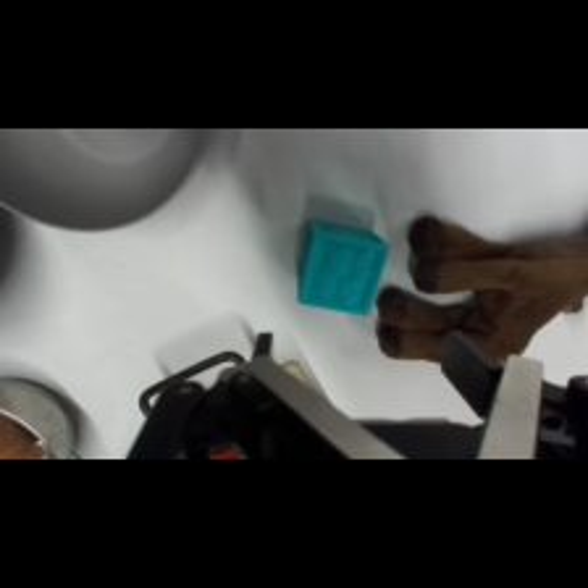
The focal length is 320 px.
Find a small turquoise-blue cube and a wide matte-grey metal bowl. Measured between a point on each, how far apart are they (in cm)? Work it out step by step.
Small turquoise-blue cube: at (345, 266), depth ~ 22.8 cm
Wide matte-grey metal bowl: at (74, 179), depth ~ 23.8 cm
Offset in the image plane ~ 21.1 cm
Depth offset = 23.8 - 22.8 = 1.0 cm
Total distance = sqrt(offset in the image plane**2 + depth offset**2) = sqrt(21.1**2 + 1.0**2) = 21.1 cm
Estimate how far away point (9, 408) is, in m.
0.278
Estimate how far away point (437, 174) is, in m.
0.251
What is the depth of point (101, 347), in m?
0.307
